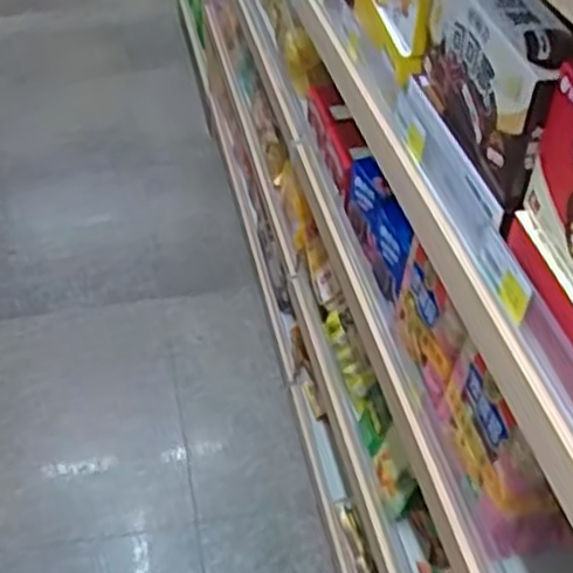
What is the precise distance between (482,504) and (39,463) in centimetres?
113.2

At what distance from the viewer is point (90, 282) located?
1964 mm

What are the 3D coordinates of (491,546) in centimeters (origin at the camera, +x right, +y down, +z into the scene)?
(18.0, 23.0, 75.7)

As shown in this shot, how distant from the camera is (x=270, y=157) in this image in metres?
1.623

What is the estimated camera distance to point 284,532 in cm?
154.1

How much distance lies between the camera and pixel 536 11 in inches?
25.81

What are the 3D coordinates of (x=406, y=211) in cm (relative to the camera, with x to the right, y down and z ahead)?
(12.5, -8.0, 89.3)

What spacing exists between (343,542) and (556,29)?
956mm

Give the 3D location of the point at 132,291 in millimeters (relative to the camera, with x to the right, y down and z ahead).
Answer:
(-366, 12, 1955)

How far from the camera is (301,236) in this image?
4.718 feet

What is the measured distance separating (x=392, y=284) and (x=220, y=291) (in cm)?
110.9

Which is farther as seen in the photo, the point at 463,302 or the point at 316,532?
the point at 316,532

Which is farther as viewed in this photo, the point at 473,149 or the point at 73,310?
the point at 73,310

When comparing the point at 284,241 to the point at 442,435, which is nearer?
the point at 442,435

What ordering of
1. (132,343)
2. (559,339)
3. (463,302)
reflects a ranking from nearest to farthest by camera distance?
(559,339) < (463,302) < (132,343)

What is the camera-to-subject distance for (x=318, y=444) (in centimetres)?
152.5

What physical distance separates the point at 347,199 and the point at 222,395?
0.814 meters

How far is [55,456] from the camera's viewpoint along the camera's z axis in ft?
5.414

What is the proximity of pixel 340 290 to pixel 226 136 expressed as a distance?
1172 mm

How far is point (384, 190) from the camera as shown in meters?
0.971

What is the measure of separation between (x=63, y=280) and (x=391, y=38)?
1293mm

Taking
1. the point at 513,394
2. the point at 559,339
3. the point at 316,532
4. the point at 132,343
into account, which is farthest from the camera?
the point at 132,343

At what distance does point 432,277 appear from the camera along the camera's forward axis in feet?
2.700
